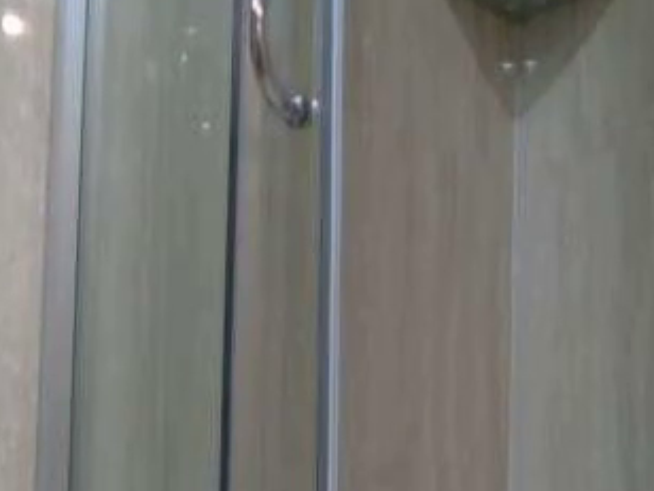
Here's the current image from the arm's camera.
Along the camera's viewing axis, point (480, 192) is 1.3 m out.
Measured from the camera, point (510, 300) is 1.3 m away.
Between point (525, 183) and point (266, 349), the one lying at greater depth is point (525, 183).
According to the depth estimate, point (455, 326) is 1.3 m from the camera.
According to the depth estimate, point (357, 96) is 1.1 m from the camera.
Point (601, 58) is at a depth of 1.3 m.
